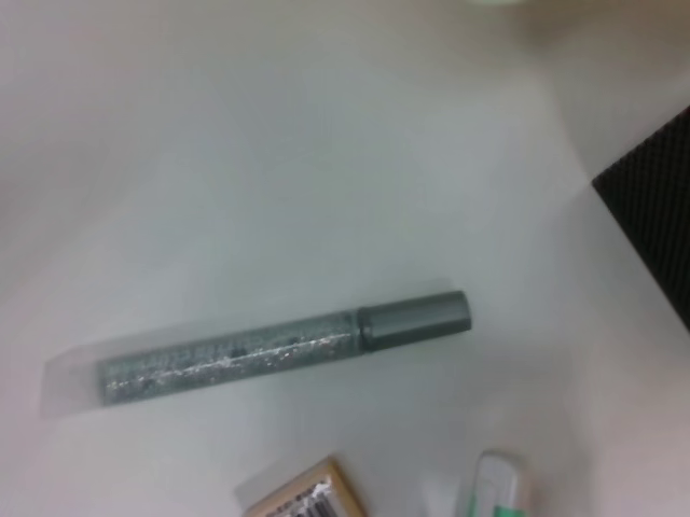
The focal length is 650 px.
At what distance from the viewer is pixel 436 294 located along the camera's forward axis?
0.659ft

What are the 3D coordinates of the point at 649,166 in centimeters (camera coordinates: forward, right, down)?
(17.0, 7.7, -2.4)

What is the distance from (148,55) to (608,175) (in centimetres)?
14.8

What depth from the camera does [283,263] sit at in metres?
0.204

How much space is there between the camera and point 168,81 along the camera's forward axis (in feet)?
0.697

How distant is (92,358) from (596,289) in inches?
6.13

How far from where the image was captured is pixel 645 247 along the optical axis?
19.5cm

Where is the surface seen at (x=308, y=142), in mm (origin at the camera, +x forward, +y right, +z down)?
(209, -14, -38)

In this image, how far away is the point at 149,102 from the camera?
212 millimetres

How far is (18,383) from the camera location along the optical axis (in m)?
0.202

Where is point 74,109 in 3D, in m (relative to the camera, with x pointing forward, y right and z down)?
(0.212, -0.089, -0.049)

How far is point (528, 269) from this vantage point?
20.1cm

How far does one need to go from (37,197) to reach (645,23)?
7.91 inches

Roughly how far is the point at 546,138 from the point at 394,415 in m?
0.098

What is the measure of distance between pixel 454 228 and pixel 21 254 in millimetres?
136

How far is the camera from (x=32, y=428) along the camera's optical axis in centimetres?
20.0

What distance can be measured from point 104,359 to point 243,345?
46mm

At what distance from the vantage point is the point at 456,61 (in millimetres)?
210
